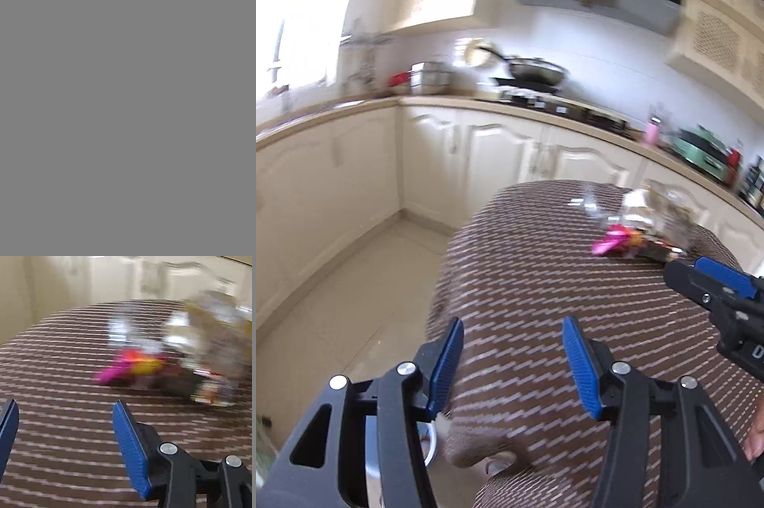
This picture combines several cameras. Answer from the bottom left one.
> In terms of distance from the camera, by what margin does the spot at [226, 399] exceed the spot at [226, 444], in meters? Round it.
Roughly 0.04 meters.
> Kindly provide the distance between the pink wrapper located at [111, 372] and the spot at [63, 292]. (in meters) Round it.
roughly 1.12 meters
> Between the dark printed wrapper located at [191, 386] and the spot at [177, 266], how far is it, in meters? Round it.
Estimated: 0.71 meters.
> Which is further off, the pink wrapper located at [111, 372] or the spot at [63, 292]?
The spot at [63, 292], I'd say.
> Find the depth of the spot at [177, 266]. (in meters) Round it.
Estimated at 0.79 meters.
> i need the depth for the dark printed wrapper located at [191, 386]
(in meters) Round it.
0.25 meters or so.
